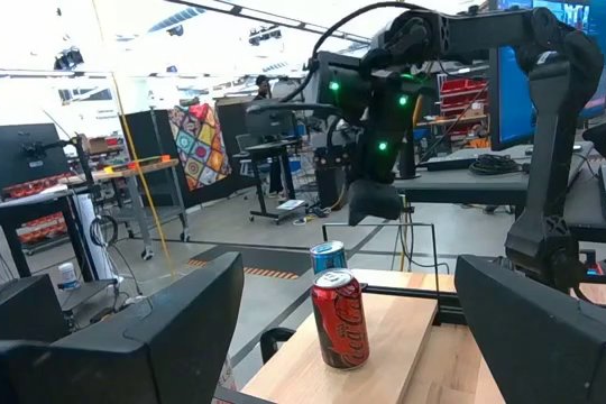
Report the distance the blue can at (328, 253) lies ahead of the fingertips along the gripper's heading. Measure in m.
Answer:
That'd be 0.385 m.
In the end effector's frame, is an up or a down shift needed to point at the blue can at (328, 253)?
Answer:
Shift down.
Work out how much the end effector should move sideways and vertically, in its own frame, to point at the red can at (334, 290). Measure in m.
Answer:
Move 0.010 m right and 0.198 m down.
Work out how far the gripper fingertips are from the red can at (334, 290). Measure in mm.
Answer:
353 mm.
